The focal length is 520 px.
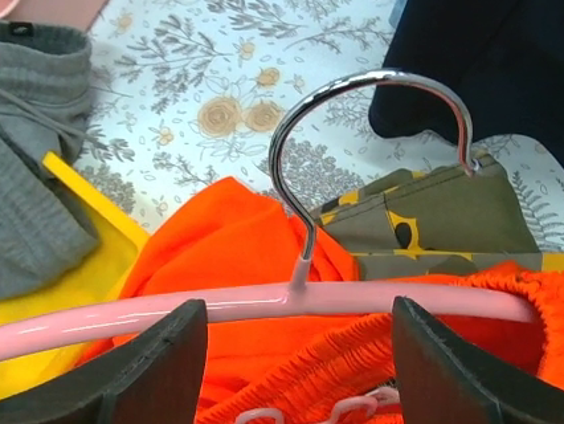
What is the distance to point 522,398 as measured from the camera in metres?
0.07

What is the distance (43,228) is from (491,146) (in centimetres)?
36.3

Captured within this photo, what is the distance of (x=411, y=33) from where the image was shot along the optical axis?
0.28 metres

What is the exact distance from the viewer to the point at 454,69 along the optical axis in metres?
0.29

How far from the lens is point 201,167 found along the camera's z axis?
45.6 cm

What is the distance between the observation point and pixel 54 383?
0.284 ft

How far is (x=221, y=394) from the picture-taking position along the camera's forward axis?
0.30 meters

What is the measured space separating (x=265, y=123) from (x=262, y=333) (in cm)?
20.8

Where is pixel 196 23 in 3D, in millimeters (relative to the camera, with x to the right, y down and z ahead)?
(-81, -179, 509)

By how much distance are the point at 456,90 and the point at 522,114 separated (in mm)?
88

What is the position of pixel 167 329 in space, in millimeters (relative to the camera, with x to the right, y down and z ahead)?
(-25, 26, 115)

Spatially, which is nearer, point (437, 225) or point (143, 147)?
point (437, 225)

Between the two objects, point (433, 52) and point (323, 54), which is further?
point (323, 54)

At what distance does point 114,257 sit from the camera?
0.44 metres

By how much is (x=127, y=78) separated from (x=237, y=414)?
357 mm

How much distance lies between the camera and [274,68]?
471 millimetres

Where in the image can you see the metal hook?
(370, 80)

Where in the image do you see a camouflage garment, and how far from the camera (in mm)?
(436, 206), 349 mm

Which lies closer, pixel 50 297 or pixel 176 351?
pixel 176 351
